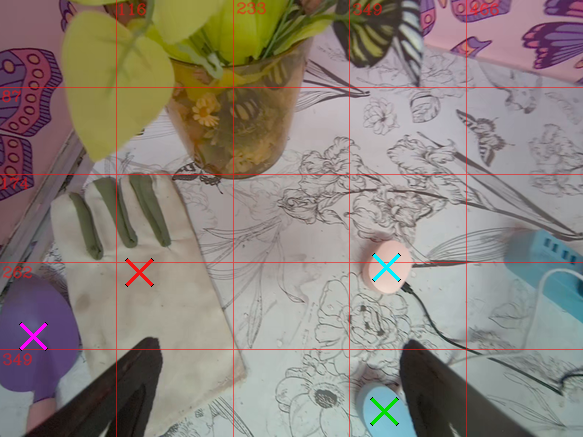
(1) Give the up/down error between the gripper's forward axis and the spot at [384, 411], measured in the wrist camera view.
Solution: The up/down move of the end effector in its own frame that lines it up with the spot at [384, 411] is 164 mm down.
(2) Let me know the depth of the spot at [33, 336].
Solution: The spot at [33, 336] lies at roughly 232 mm from the camera.
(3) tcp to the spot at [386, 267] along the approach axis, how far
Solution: The approach depth from the fingertips to the spot at [386, 267] is about 153 mm.
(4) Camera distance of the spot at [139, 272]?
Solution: The spot at [139, 272] has a depth from the camera of 260 mm.
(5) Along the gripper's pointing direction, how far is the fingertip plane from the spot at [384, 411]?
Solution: Measured along the approach axis, the fingertips are short of the spot at [384, 411] by 62 mm.
